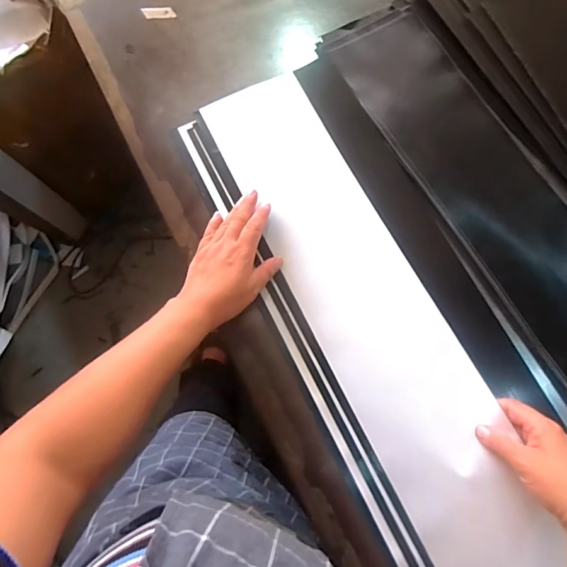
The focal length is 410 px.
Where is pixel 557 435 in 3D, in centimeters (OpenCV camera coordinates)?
(26.1, 14.3, 40.7)

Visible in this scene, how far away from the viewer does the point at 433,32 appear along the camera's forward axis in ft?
1.848

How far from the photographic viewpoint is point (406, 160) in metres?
0.520

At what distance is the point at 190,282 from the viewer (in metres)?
0.466

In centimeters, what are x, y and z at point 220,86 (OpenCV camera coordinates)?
(-8.8, -27.6, 54.9)

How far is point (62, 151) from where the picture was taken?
99.0 cm

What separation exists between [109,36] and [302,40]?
277 mm

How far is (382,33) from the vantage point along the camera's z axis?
21.95 inches

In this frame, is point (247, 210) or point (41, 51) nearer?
point (247, 210)

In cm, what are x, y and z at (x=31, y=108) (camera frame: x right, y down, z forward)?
(-57.1, -39.8, 89.4)

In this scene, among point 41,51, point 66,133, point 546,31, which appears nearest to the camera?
point 546,31

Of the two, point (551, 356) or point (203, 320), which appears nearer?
point (203, 320)

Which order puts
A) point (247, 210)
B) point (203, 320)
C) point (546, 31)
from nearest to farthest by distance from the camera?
point (203, 320)
point (247, 210)
point (546, 31)

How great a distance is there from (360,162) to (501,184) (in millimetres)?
187

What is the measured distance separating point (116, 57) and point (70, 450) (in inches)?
20.00

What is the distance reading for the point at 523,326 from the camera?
1.629ft

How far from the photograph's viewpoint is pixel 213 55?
0.556m

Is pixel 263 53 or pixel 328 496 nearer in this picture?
pixel 328 496

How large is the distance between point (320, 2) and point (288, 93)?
160mm

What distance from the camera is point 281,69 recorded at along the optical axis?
1.792 ft

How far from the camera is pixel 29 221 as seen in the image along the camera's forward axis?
1.346 m

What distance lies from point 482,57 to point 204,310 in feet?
1.703

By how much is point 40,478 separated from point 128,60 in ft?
1.710
